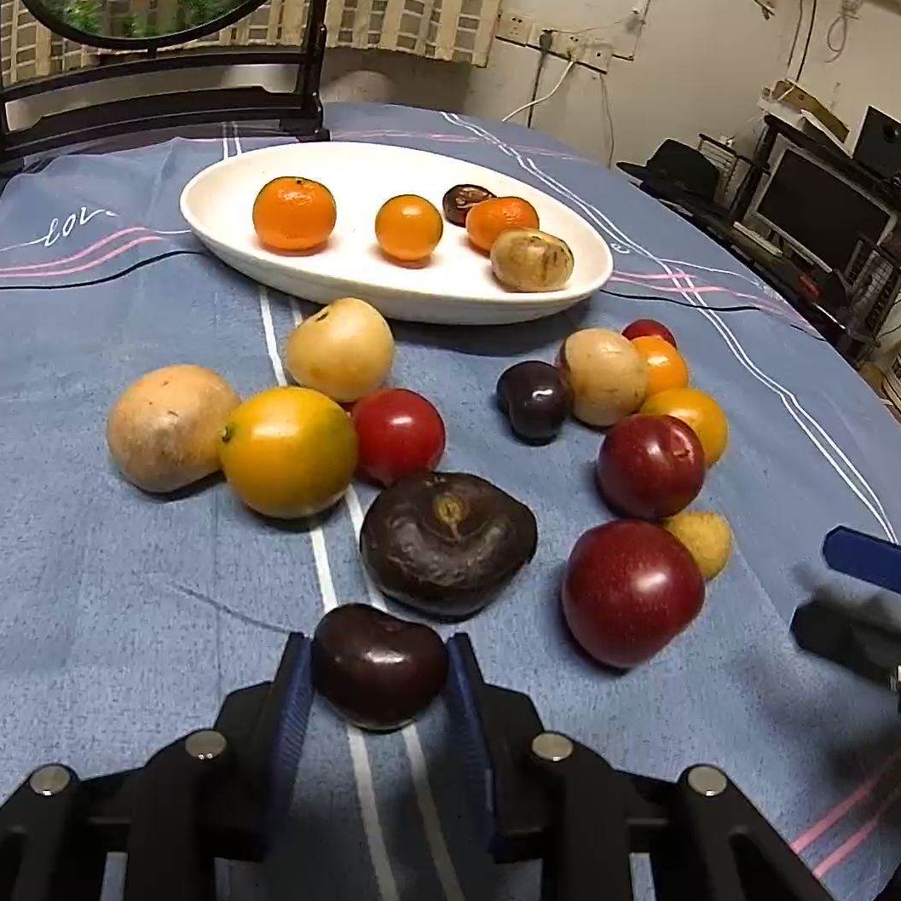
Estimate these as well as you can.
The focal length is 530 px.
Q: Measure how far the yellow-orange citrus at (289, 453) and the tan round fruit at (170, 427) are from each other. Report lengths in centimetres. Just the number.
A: 3.8
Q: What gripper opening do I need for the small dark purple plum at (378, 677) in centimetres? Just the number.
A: 3.0
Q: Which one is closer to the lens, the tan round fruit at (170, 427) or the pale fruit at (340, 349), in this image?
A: tan round fruit
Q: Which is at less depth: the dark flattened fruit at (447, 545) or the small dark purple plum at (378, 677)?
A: small dark purple plum
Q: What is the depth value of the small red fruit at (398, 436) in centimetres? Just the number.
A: 15.5
